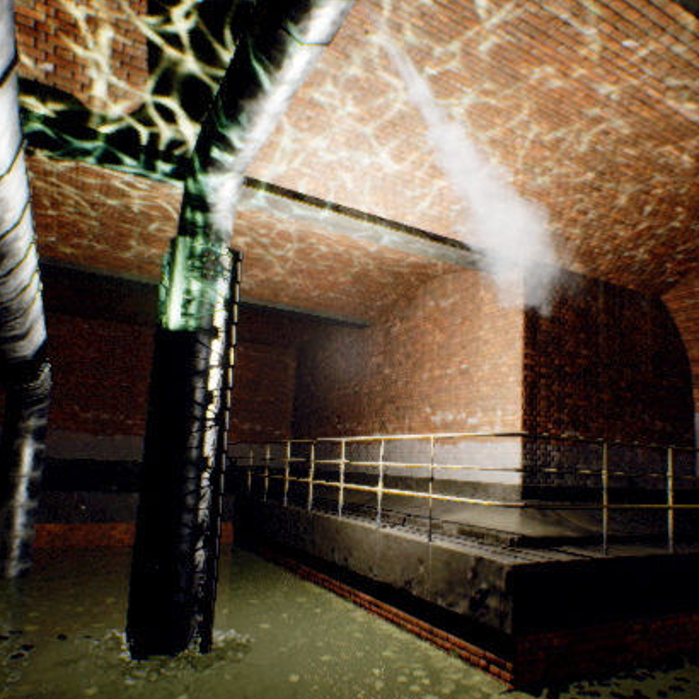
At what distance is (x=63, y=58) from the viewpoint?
18.5 feet

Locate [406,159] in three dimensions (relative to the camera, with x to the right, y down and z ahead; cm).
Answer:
(73, -233, 697)

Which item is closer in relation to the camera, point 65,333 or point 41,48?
point 41,48

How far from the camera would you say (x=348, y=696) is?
767 cm

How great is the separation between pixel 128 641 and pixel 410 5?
691 cm

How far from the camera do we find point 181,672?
18.6ft

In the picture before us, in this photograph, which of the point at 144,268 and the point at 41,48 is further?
the point at 144,268

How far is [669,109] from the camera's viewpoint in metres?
5.68

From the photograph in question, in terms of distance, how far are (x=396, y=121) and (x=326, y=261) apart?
463 centimetres

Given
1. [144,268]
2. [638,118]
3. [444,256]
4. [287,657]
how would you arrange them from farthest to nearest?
[144,268], [287,657], [444,256], [638,118]

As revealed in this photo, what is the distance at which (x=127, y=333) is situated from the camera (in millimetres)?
15619

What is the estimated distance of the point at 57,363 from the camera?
48.2ft

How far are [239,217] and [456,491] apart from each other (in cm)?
592

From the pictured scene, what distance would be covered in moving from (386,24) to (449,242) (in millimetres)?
3869

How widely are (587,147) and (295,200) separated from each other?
3.66 meters

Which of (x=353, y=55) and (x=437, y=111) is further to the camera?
(x=437, y=111)

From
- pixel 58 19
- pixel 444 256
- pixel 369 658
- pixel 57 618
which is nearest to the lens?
pixel 58 19

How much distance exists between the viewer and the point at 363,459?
12.9 m

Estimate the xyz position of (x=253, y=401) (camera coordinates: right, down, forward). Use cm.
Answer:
(-294, 165, 1691)

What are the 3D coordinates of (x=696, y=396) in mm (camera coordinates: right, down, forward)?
(7064, 967, 10700)

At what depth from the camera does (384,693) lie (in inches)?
271

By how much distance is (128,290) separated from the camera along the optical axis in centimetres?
1355

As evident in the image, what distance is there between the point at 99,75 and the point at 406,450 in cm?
820
